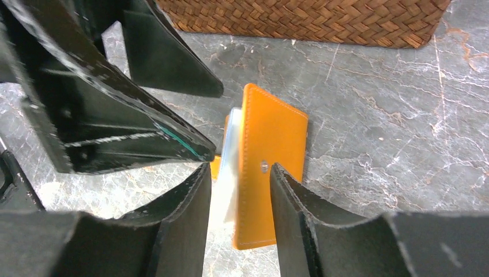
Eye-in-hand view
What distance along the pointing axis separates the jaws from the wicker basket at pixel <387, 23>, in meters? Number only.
0.104
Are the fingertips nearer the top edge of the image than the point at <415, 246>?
yes
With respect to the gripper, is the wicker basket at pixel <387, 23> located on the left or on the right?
right
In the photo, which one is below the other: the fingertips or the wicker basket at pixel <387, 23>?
the fingertips
